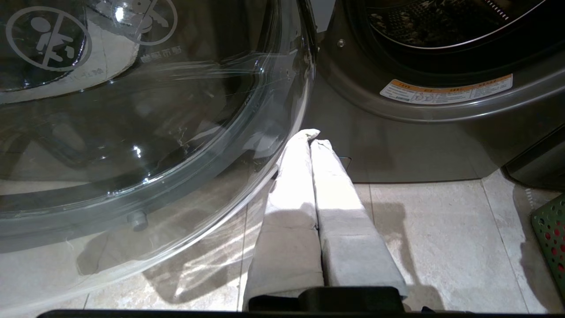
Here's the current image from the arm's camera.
**What's the distance between pixel (352, 143) and pixel (425, 185), in mm? Roughly is fine. Reply in plain English.**
About 332 millimetres.

**Pixel (532, 225) is how far from the camera, in mm? Roughly is fine. Reply in plain English.**
Roughly 747 millimetres.

**Would you say pixel (238, 235) or pixel (337, 79) is farther from the camera? Reply in plain English.**
Pixel (238, 235) is deeper.

**How much further from the camera does pixel (425, 185) appear to be than pixel (352, 143), in mm? Roughly is fine. Reply in plain English.**
Something like 186 millimetres.

**Determine the distance from pixel (532, 225) to pixel (393, 217). (in mm) Roughly is fine. Reply in plain English.**
It's about 369 millimetres.

**What is the Euclidean distance between pixel (238, 235) and pixel (337, 79), in mm? Roughly is fine. Reply in plain English.**
Close to 450 millimetres.

